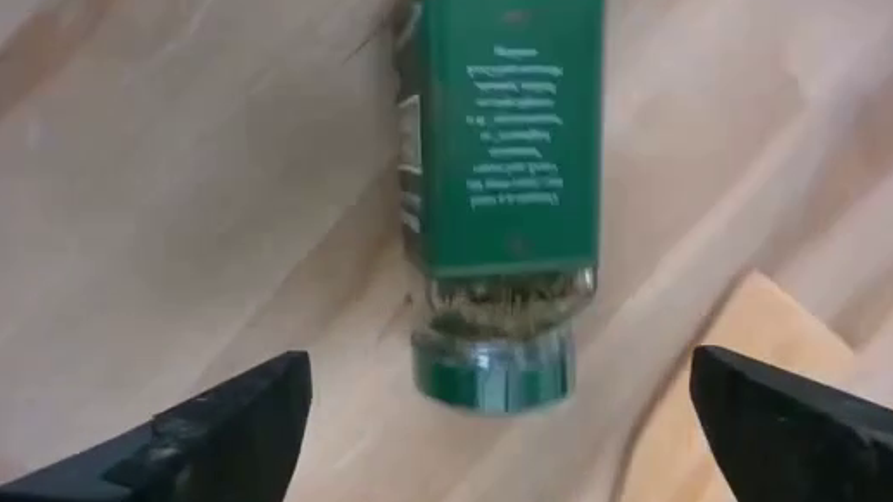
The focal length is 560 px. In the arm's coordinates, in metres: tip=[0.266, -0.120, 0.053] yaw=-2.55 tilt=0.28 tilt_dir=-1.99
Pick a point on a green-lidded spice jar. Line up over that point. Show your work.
Green-lidded spice jar: at (498, 43)
Where the gripper would land: (462, 335)
Offset right in the picture ~ 0.006 m
Offset up in the picture ~ 0.065 m
Picture right, in the arm's axes = (cos(yaw), sin(yaw)) = (cos(-2.55), sin(-2.55)) = (-0.830, -0.558)
Picture up, in the arm's axes = (-sin(yaw), cos(yaw)) = (0.558, -0.830)
Move = offset right * picture right + offset up * picture up = 0.006 * (-0.830, -0.558) + 0.065 * (0.558, -0.830) = (0.031, -0.057) m
New position = tip + move = (0.266, -0.120) + (0.031, -0.057) = (0.297, -0.177) m
Distance to move = sqrt(0.031**2 + (-0.057)**2) = 0.065 m
Already lined up (within 0.02 m)? 0.065 >= 0.02, so no
